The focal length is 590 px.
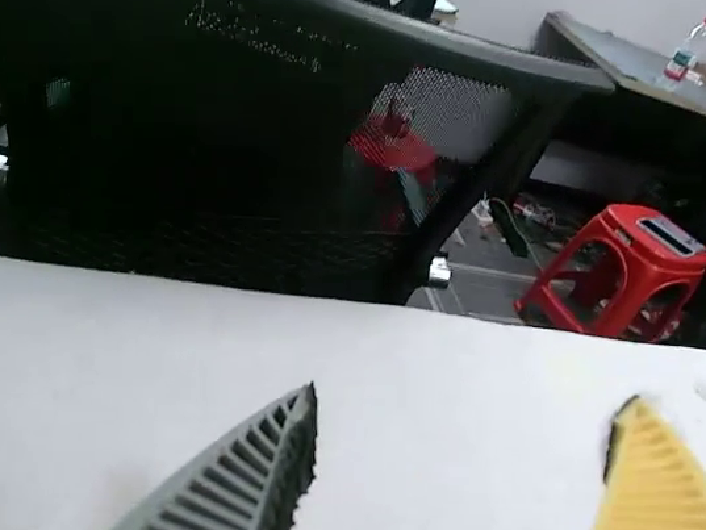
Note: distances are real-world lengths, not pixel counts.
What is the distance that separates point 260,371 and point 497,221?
5.794 feet

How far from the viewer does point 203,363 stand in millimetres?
372

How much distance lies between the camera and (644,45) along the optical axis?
198.7cm

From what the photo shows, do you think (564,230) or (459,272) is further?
(564,230)

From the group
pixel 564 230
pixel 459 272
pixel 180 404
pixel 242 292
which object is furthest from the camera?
pixel 564 230

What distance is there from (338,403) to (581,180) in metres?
2.04

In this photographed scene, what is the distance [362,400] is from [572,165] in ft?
6.47

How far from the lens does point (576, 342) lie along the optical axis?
51.1 centimetres

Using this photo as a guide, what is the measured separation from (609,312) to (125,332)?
1.37m

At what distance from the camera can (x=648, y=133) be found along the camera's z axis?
200.9 centimetres

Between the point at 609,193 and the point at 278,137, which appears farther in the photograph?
the point at 609,193

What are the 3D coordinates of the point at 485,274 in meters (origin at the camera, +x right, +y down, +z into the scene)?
(0.398, 0.028, 1.768)

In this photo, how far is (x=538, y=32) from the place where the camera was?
6.350 ft

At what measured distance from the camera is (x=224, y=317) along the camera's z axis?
0.41 m

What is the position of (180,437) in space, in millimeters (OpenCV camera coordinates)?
(-95, 95, 330)

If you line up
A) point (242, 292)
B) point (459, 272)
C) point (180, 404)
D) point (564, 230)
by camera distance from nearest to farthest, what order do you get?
point (180, 404) → point (242, 292) → point (459, 272) → point (564, 230)

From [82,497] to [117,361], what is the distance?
8.8cm

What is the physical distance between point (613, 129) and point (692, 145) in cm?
24.8

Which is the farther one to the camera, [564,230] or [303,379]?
[564,230]

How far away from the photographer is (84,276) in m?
0.40

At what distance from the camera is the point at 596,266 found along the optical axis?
1.59 meters

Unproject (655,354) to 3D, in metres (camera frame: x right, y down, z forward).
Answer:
(0.274, 0.081, 0.532)

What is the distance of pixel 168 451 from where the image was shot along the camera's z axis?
1.053 feet
